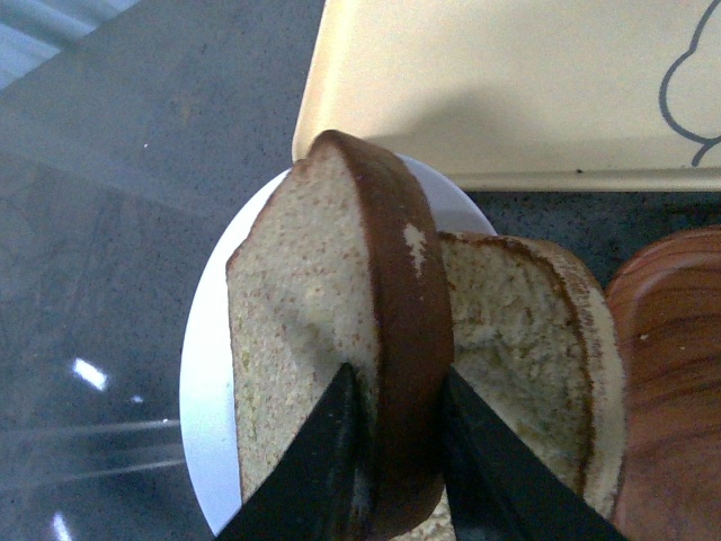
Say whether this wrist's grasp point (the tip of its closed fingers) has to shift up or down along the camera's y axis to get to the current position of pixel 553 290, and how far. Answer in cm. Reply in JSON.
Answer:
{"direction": "up", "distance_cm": 1.9}

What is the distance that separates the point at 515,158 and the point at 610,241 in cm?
5.2

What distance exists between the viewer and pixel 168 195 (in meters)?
0.39

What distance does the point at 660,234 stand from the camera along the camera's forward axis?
0.15 meters

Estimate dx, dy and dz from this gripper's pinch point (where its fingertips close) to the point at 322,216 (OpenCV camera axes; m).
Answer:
(-0.017, -0.037, 0.013)

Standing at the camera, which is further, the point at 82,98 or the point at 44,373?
the point at 82,98

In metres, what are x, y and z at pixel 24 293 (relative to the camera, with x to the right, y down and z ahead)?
(-0.423, 0.022, 0.559)

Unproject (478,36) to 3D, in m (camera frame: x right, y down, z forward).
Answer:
(0.056, -0.115, 0.213)

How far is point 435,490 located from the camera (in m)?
0.09

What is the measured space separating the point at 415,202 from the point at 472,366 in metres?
0.05

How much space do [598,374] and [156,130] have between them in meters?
0.44

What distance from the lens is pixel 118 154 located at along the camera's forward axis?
47.0cm

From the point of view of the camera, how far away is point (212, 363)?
251 millimetres

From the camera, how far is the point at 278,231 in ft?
0.46

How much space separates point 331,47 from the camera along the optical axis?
0.908 feet

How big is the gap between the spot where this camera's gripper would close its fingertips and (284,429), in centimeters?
4.8

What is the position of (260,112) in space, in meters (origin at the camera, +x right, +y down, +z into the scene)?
(-0.072, -0.118, 0.323)

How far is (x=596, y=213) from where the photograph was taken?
166 mm

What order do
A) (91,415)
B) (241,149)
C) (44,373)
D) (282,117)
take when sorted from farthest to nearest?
(44,373), (91,415), (241,149), (282,117)

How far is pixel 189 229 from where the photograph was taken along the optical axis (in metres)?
0.35

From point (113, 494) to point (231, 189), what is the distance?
0.854ft

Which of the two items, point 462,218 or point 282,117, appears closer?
point 462,218

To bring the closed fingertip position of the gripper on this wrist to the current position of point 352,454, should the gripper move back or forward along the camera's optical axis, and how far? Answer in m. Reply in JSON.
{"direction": "back", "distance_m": 0.017}

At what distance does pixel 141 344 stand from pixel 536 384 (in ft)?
1.14

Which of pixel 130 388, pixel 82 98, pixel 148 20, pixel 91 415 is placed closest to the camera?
pixel 130 388

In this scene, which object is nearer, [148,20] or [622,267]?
[622,267]

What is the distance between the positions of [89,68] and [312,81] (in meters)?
0.49
